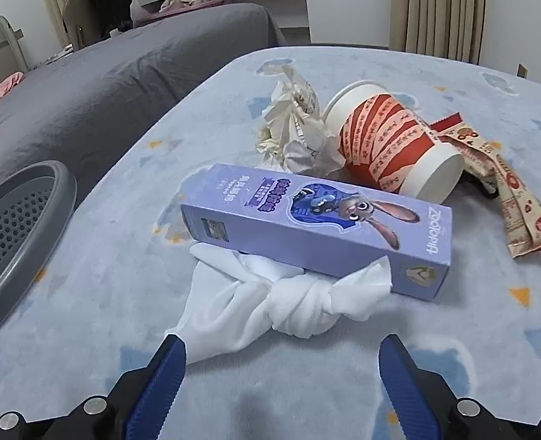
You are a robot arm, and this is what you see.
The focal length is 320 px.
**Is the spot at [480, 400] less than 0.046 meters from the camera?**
No

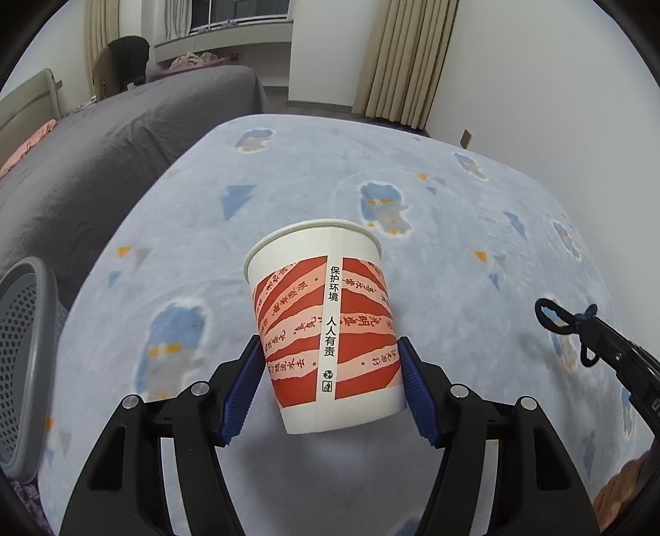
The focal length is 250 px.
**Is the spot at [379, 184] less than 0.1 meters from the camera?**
No

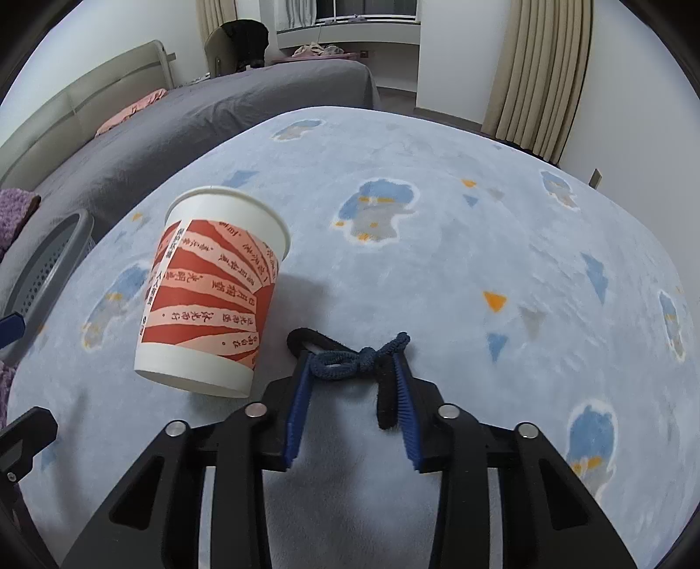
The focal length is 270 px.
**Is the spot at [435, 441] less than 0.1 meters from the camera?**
Yes

